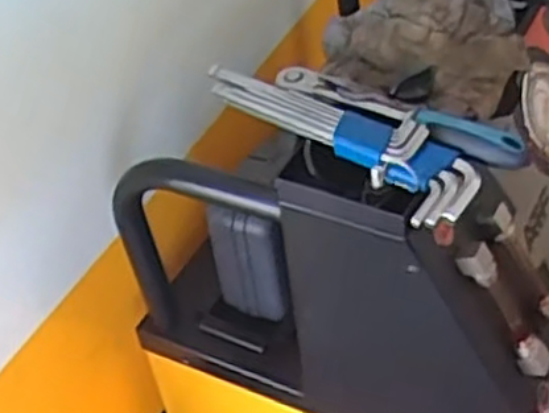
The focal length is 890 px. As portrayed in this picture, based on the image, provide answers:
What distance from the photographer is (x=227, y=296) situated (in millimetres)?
795

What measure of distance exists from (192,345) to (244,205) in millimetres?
207

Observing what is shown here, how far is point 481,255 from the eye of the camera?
0.57 m

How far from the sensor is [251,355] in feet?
2.49

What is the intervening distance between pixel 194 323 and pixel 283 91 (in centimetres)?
26.5

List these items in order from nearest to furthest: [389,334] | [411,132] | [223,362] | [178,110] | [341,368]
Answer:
[411,132]
[389,334]
[341,368]
[223,362]
[178,110]

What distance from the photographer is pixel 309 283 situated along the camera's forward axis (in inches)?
25.02

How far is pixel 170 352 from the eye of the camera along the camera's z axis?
31.40 inches

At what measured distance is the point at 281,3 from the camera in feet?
3.14

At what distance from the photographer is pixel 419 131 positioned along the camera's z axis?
1.818 ft

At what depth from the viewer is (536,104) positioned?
2.248 feet

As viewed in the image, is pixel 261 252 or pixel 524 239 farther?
pixel 261 252

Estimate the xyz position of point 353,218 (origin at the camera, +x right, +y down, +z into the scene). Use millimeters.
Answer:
(49, 7, 559)

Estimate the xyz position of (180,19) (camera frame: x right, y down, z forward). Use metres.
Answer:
(-0.088, -0.174, 0.829)

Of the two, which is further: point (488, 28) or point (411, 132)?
point (488, 28)

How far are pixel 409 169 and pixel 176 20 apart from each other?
0.37 meters

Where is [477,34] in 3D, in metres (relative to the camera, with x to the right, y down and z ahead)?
(0.148, -0.126, 0.642)

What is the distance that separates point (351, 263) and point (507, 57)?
19.0 centimetres

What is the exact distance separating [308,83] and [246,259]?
18.5cm

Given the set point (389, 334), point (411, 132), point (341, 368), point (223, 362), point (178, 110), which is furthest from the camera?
point (178, 110)

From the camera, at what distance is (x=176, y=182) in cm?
64.1

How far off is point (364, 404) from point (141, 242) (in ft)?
0.71
